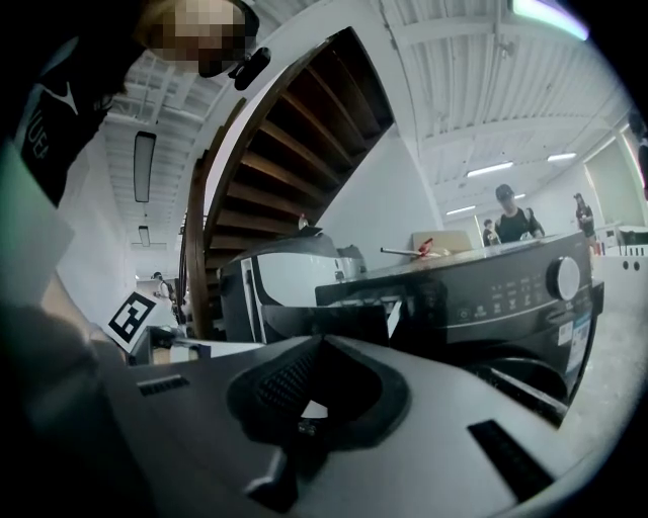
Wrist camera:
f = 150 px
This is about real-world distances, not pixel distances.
How long would a straight line from the point at (x=213, y=180) to the point at (x=351, y=237) be?
Approximately 1.64 metres
Find the depth of the point at (x=245, y=126).
Approximately 0.85 metres
Looking at this photo, what's the depth of the point at (x=351, y=237)?
Approximately 1.84 metres
